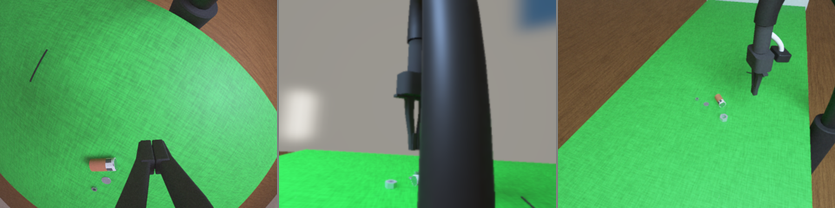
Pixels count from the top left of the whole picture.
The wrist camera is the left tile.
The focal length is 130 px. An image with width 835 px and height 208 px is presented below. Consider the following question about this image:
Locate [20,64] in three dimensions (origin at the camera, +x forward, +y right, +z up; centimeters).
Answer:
(20.8, -28.4, 9.5)

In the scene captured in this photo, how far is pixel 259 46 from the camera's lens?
0.89 m

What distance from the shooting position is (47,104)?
221mm

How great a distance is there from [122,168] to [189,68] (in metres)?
0.23

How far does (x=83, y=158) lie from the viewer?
0.24 metres

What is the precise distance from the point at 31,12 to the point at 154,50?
0.34 metres

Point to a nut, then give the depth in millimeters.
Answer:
(95, 188), 243 millimeters

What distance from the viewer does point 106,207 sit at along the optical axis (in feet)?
0.86

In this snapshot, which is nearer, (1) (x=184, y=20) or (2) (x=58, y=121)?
(1) (x=184, y=20)

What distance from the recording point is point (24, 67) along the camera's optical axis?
0.685 feet

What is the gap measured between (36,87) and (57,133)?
4.33 inches

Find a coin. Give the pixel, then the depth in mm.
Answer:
(106, 180), 243 mm

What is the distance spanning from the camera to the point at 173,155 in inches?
9.24

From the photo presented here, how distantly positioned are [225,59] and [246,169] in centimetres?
31.3

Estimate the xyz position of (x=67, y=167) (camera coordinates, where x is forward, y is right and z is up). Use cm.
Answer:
(24.3, -16.6, -14.9)

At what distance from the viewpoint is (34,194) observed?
27.0 cm

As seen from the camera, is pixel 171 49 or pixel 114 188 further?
pixel 114 188

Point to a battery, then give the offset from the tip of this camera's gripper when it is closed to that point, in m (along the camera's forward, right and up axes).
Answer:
[103,164], offset (0.091, -0.077, -0.070)

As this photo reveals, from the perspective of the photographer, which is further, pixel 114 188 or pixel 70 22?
pixel 114 188

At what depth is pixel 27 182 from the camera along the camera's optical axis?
261 millimetres
